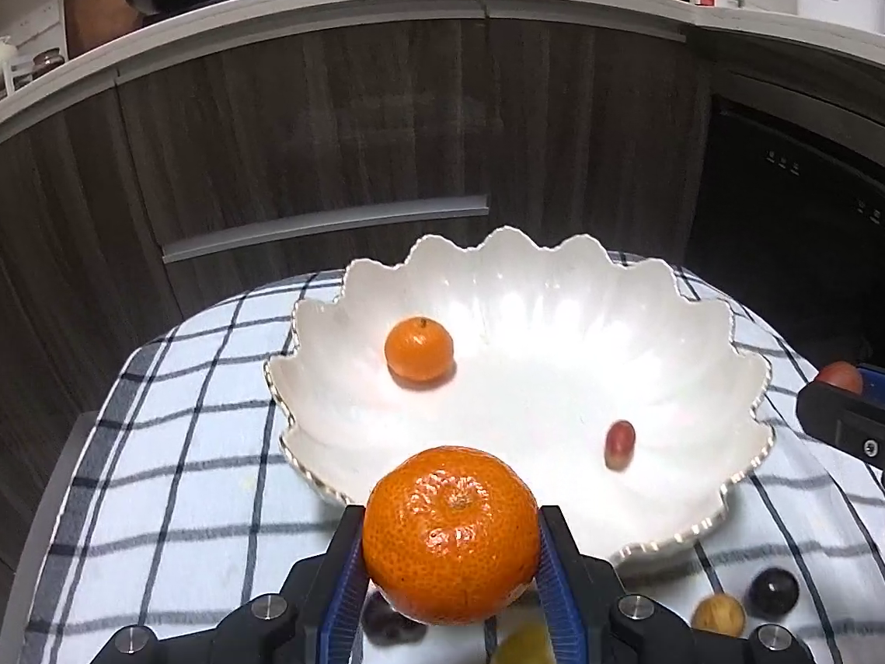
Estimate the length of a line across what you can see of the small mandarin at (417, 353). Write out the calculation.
Physical size ≈ 4.5 cm
Edge pixels: (385, 357), (454, 349)
Apparent size = sqrt((454 - 385)^2 + (357 - 349)^2) = 69 px
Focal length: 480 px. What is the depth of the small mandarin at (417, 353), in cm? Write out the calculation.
Depth = focal length * physical size / apparent size = 480 * 4.5 / 69 = 31.3 cm
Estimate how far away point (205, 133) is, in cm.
59.2
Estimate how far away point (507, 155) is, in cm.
71.2
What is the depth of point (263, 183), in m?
0.674
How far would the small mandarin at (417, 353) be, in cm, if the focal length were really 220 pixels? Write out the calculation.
Depth = focal length * physical size / apparent size = 220 * 4.5 / 69 = 14.3 cm
